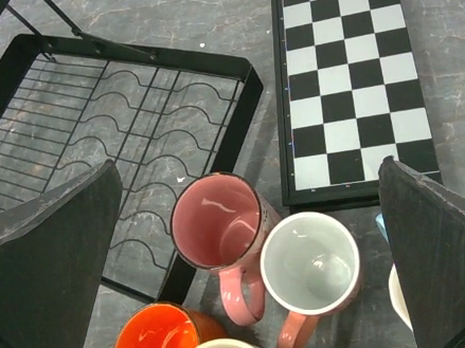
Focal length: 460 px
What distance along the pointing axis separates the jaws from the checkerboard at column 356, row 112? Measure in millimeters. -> That'd be 236 mm.
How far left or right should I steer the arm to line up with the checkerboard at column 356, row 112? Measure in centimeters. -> Roughly 11.3 cm to the right for the checkerboard at column 356, row 112.
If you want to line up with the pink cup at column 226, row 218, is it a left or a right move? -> Left, that's it.
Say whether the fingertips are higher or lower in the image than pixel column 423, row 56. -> The fingertips are lower in the image.
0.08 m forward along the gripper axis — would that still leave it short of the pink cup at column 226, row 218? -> yes
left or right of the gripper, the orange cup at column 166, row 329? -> It's left for the orange cup at column 166, row 329.
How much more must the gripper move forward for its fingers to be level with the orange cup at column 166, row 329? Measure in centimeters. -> The orange cup at column 166, row 329: 3.7 cm.
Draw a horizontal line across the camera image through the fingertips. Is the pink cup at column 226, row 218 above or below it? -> In the camera image, the pink cup at column 226, row 218 is below the fingertips.
